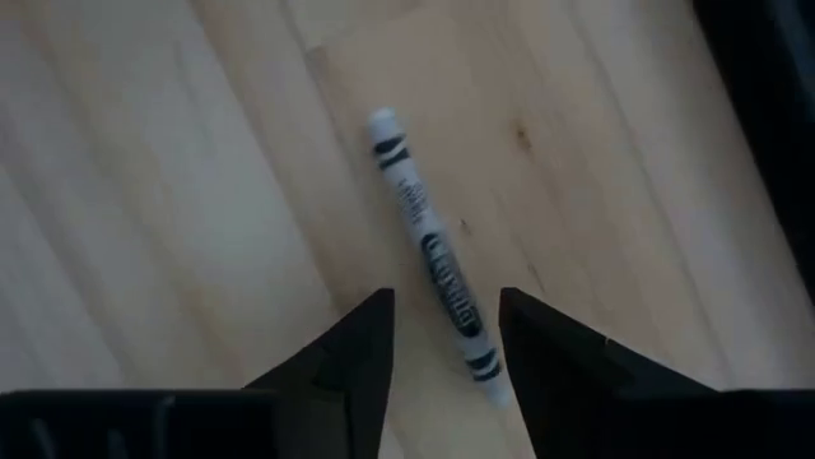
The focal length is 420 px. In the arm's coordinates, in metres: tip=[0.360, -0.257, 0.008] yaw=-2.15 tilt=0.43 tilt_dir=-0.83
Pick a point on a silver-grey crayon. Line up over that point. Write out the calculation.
Silver-grey crayon: at (433, 256)
Going straight down, the gripper lands at: (447, 299)
Offset right in the picture: about -0.004 m
Offset up in the picture: about 0.012 m
Picture right, in the arm's axes = (cos(yaw), sin(yaw)) = (cos(-2.15), sin(-2.15)) = (-0.547, -0.837)
Picture up, in the arm's axes = (-sin(yaw), cos(yaw)) = (0.837, -0.547)
Move = offset right * picture right + offset up * picture up = -0.004 * (-0.547, -0.837) + 0.012 * (0.837, -0.547) = (0.012, -0.003) m
Target = tip + move = (0.360, -0.257) + (0.012, -0.003) = (0.372, -0.260) m
Distance to move = sqrt(0.012^2 + (-0.003)^2) = 0.012 m
Lined up before moving (within 0.02 m)? 0.012 < 0.02, so yes
